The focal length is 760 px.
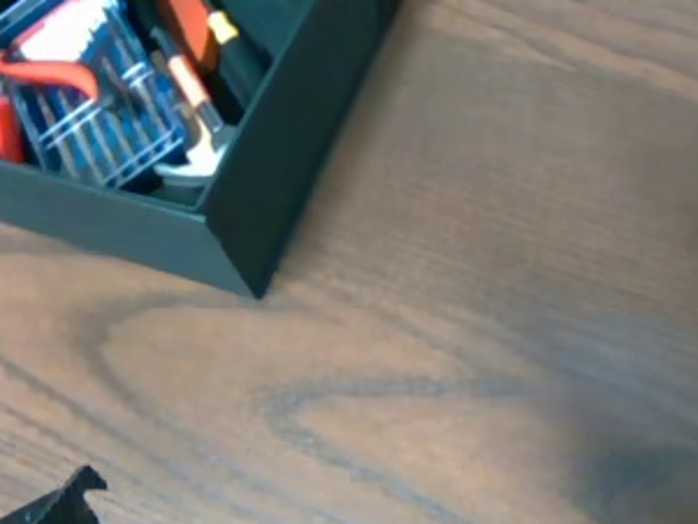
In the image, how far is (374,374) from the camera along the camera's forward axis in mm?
335

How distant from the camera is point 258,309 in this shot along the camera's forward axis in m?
0.358

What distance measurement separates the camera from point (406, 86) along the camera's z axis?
40.7 cm

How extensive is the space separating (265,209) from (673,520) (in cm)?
21.6

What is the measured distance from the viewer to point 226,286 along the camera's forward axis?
0.355 metres

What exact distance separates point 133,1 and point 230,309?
187 millimetres

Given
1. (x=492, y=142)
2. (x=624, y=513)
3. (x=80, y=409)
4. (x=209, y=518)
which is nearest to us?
(x=624, y=513)

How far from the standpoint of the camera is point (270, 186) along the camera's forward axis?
0.338m

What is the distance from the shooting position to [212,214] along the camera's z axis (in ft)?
0.977

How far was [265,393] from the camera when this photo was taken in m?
0.339

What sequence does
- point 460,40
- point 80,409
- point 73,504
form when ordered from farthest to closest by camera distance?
point 460,40 → point 80,409 → point 73,504

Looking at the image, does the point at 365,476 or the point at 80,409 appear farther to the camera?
the point at 80,409

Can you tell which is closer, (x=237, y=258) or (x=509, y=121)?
(x=237, y=258)

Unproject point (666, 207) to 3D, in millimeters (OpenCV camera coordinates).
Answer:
(156, -27, 353)

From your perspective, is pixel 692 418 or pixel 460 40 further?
pixel 460 40

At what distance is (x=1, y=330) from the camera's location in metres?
0.371

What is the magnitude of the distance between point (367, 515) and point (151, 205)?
0.491 feet

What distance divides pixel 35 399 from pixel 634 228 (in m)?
0.286

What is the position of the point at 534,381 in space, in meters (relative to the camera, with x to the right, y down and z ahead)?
(0.082, 0.053, 0.323)

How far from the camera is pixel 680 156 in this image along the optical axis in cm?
36.5

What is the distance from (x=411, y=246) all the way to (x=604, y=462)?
0.133 metres

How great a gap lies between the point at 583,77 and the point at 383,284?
0.528ft

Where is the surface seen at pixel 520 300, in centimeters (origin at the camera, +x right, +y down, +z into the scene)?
(8.0, 1.8, 34.2)
